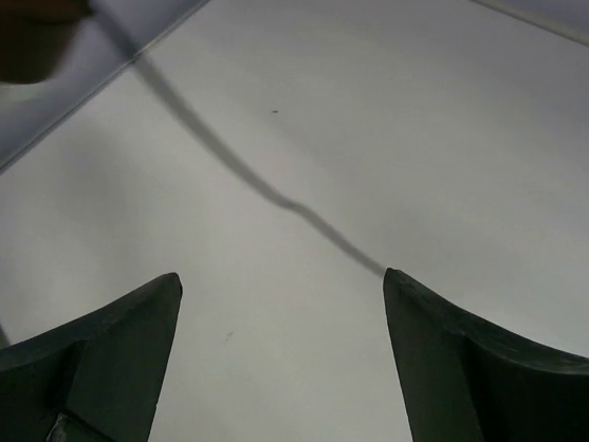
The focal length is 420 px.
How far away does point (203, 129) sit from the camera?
0.543m

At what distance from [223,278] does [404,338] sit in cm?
33.8

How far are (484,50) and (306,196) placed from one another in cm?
28.2

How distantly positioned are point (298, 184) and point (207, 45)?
29.2 centimetres

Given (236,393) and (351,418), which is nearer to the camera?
(351,418)

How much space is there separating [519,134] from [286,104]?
0.272 meters

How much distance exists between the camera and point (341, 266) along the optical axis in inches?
16.48

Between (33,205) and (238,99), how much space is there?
30.7 cm

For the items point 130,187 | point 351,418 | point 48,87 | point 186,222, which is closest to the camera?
point 351,418

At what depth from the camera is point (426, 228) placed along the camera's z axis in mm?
416

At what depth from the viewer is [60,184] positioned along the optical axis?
21.98 inches

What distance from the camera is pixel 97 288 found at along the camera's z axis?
1.550ft

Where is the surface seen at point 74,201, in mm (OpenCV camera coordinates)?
(-285, -25, 539)

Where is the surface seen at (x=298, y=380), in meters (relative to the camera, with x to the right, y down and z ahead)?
(0.004, 0.146, 0.380)

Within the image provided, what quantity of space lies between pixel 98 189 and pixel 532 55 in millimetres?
553

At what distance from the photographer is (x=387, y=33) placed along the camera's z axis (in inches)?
21.53

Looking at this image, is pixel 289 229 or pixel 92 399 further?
pixel 289 229

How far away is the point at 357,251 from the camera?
0.422 metres

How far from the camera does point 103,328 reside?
93mm

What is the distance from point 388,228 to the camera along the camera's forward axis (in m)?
0.425

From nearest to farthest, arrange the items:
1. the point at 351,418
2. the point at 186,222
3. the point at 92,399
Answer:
the point at 92,399 < the point at 351,418 < the point at 186,222

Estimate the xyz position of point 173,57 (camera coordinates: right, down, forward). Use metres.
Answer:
(-0.179, -0.242, 0.621)
